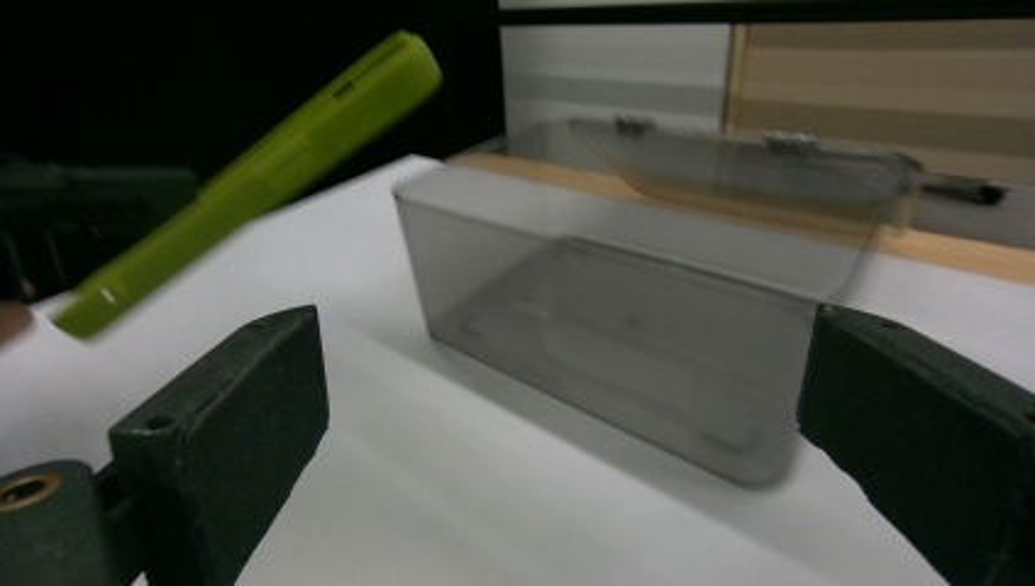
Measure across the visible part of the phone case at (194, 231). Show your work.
Real size: about 14.7 cm
Opposite edges: (66, 330), (428, 52)
Size in the image = sqrt((428 - 66)^2 + (330 - 52)^2) = 456 px
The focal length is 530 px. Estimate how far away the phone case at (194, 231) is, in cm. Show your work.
Depth = focal length * real size / size in the image = 530 * 14.7 / 456 = 17.1 cm
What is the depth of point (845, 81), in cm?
119.9
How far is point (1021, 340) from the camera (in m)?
0.288
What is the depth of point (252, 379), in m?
0.069
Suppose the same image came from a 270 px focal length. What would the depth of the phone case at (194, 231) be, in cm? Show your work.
Depth = focal length * real size / size in the image = 270 * 14.7 / 456 = 8.7 cm
